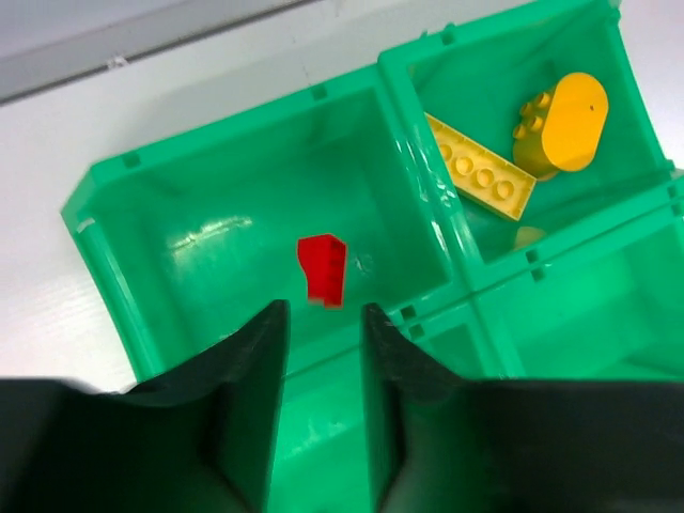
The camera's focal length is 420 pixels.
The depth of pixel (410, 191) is 0.201 m.
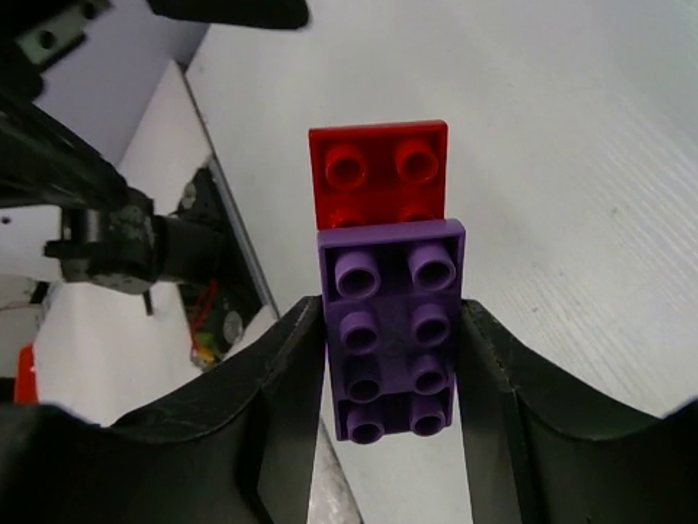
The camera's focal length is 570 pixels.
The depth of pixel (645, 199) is 0.271 m.
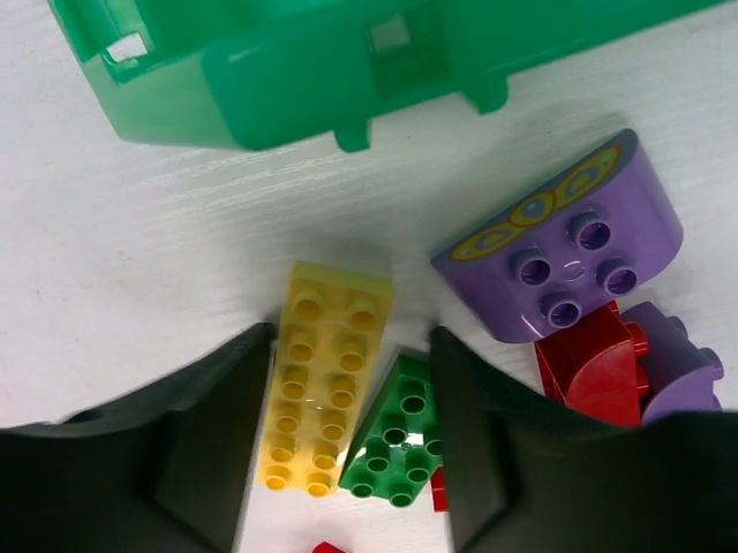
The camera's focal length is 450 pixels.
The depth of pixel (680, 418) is 0.035 m.
